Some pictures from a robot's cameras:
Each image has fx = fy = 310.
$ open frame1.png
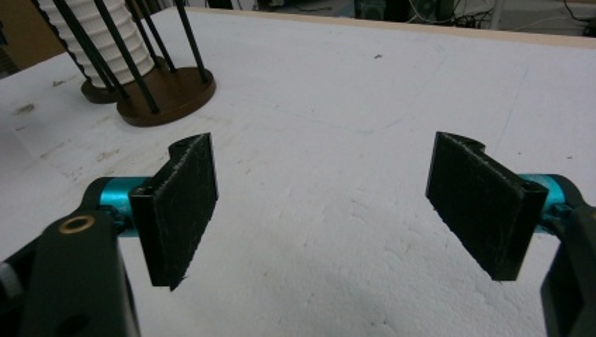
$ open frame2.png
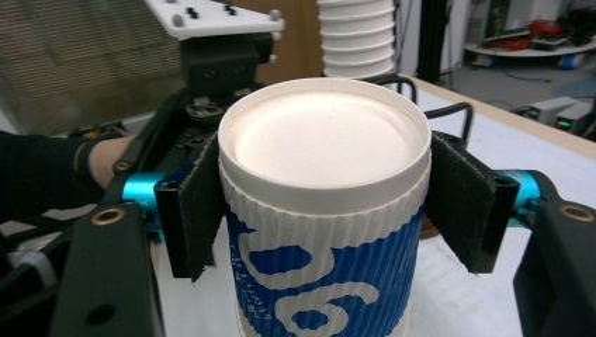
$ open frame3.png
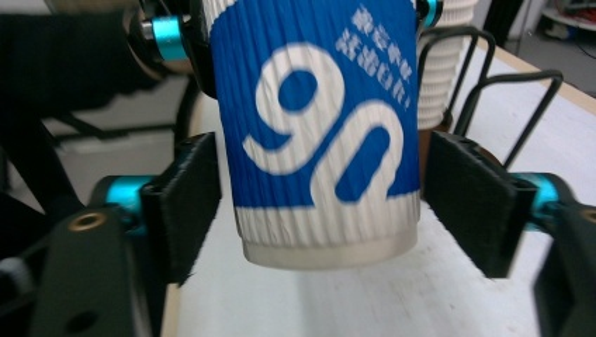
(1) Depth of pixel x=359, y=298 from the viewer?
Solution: ~228 mm
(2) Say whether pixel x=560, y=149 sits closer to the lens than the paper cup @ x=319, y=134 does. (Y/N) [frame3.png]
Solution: N
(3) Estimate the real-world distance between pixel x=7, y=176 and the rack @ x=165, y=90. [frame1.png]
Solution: ~164 mm
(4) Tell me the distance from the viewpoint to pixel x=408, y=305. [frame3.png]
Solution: ~222 mm
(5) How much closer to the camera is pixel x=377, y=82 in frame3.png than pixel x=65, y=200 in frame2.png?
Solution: 239 mm
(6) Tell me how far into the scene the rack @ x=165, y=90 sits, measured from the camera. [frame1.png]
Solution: ~335 mm
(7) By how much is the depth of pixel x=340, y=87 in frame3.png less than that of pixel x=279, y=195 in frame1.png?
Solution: 136 mm
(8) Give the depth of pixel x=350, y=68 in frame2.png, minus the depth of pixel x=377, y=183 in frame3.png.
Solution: 241 mm
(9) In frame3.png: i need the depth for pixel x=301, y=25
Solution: ~74 mm
